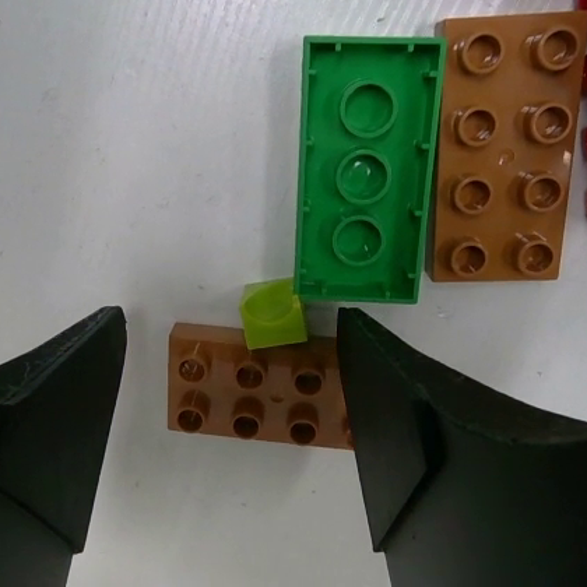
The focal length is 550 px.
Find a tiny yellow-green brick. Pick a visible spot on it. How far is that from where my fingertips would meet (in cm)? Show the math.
Where the fingertips would meet: pixel (227, 319), depth ≈ 14.9 cm
Tiny yellow-green brick: pixel (274, 322), depth ≈ 14.4 cm
Ahead = object depth - fingertip depth = 14.4 - 14.9 = -0.5 cm
Right of the fingertips ≈ 1.3 cm
Down from the fingertips ≈ 0.0 cm
Total distance = √(ahead² + right² + down²) = √((-0.5)² + 1.3² + 0.0²) = 1.4 cm
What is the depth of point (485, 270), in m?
0.137
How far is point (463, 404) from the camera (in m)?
0.081
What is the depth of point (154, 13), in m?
0.135
